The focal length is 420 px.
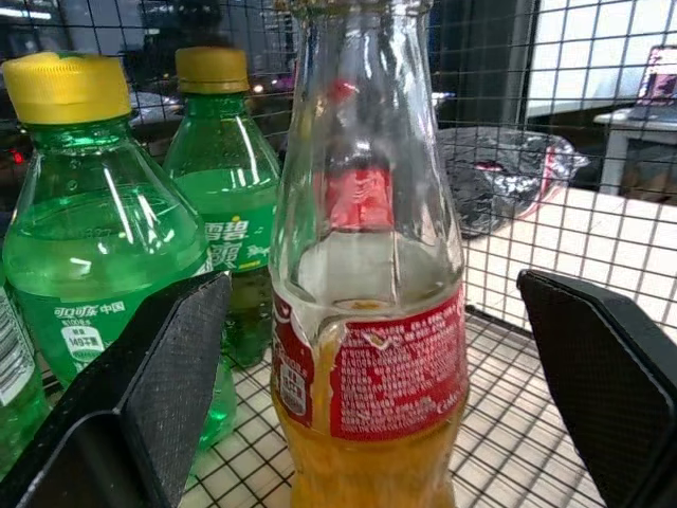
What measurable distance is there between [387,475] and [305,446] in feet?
0.078

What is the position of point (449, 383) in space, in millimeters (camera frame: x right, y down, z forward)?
(29, 34, 111)

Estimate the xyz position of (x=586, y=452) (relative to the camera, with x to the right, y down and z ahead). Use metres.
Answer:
(0.044, 0.036, 0.075)

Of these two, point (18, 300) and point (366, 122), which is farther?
point (18, 300)

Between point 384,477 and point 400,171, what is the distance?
3.23 inches

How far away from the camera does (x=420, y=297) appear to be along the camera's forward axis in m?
0.098

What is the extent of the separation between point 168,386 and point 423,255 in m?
0.060

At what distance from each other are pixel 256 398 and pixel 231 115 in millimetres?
156

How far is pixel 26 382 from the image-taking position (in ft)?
0.476

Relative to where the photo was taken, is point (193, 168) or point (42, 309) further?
point (193, 168)

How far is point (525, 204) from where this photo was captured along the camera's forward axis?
0.481 m

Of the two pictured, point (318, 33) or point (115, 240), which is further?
point (115, 240)

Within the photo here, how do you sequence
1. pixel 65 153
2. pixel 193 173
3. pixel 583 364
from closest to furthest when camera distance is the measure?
pixel 583 364 < pixel 65 153 < pixel 193 173

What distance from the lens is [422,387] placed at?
0.347 ft

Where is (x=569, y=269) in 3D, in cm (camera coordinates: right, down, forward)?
(20.1, 1.2, 36.8)

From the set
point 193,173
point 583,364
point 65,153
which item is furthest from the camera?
point 193,173

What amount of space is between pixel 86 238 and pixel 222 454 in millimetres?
130

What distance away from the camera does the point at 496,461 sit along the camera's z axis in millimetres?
199

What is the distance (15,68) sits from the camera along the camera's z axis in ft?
0.388

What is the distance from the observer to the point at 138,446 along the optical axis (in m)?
0.059

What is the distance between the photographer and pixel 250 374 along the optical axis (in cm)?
25.9

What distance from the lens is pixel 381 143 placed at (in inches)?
3.67
